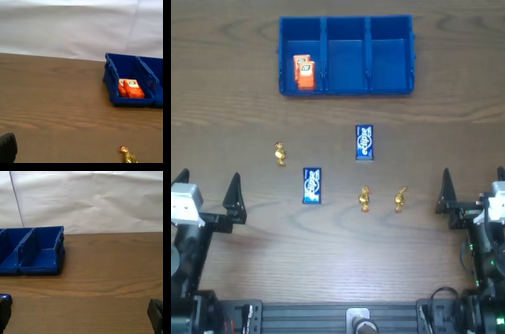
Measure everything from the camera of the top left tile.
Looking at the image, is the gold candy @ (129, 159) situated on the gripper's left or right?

right

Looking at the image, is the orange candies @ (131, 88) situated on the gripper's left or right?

right

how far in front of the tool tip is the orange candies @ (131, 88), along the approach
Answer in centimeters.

28.1 cm

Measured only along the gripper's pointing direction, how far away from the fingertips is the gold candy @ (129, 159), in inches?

4.6 in

